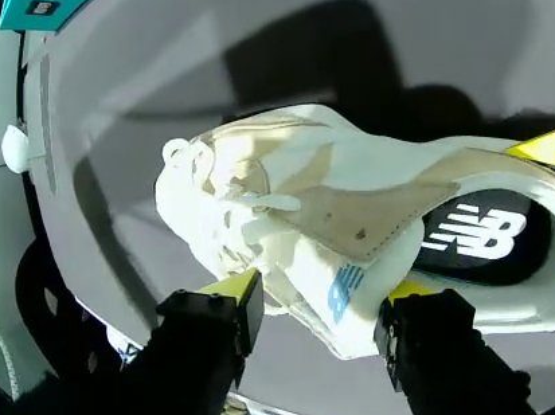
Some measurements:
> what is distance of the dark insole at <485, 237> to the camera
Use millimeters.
approximately 123 millimetres
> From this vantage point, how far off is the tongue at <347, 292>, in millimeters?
approximately 91 millimetres
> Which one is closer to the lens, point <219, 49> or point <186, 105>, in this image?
point <219, 49>
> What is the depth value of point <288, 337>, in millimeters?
approximately 274 millimetres
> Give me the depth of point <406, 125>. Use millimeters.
approximately 163 millimetres
